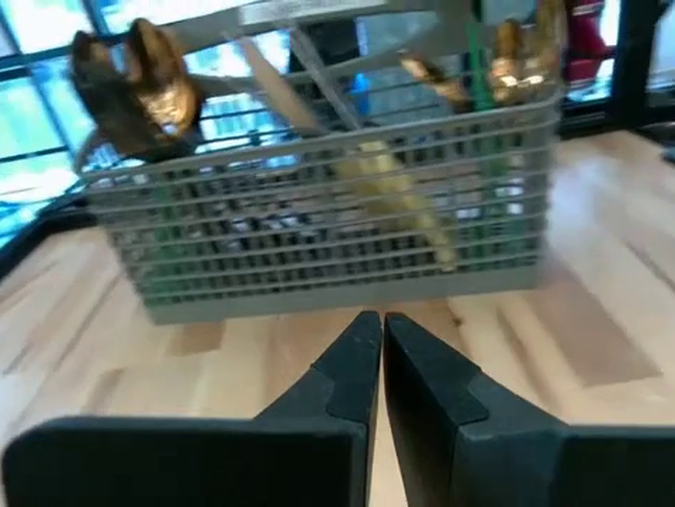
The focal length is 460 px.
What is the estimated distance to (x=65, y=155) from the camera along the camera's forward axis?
9.514 ft

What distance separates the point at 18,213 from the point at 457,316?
3163 millimetres

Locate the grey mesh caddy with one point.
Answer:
(335, 211)

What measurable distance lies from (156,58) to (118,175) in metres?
0.089

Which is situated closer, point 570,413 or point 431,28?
point 570,413

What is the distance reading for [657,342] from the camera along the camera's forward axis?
27.1 centimetres

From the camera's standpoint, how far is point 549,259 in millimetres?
357

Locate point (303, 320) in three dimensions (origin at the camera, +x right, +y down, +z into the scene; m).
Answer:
(-0.027, 0.051, 0.351)

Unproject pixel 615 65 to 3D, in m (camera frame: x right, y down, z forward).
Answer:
(0.308, -0.209, 0.502)

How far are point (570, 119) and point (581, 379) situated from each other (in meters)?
0.395

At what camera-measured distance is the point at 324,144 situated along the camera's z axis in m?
0.289

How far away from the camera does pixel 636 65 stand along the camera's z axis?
495 mm

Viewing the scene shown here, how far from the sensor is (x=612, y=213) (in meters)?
0.388

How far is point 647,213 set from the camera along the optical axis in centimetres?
37.7

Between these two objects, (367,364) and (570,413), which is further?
(570,413)

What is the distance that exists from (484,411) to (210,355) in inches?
11.74

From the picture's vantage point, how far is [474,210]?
0.309 metres

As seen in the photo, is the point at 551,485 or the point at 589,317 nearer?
the point at 551,485
